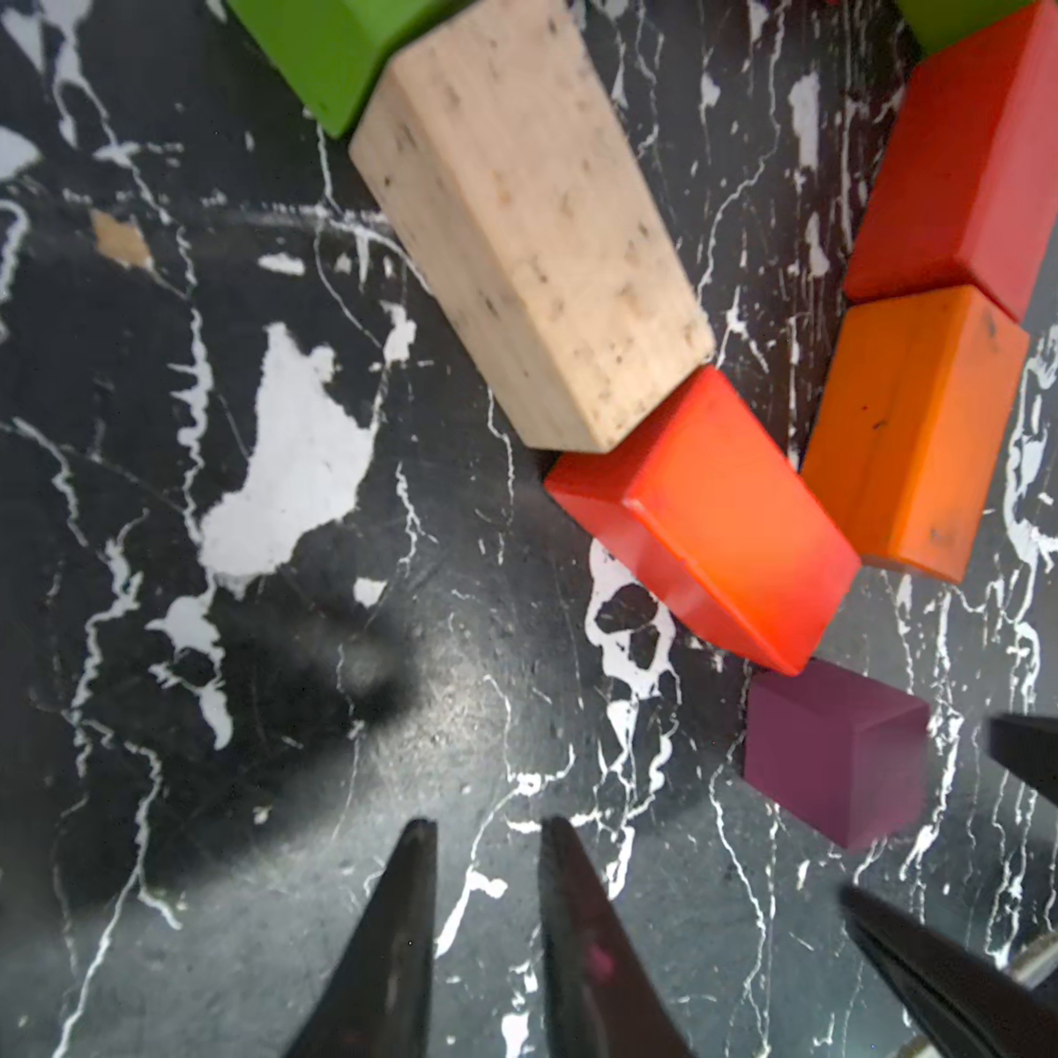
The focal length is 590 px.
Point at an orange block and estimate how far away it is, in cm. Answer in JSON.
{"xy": [909, 429], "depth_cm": 12.9}
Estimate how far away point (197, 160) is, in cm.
9.2
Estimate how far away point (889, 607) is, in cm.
17.8
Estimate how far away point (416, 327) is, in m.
0.109
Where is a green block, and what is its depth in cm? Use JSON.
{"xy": [323, 46], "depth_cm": 8.2}
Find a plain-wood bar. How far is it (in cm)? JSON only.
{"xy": [534, 231], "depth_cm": 8.6}
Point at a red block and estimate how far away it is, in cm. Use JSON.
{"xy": [975, 156], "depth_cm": 13.0}
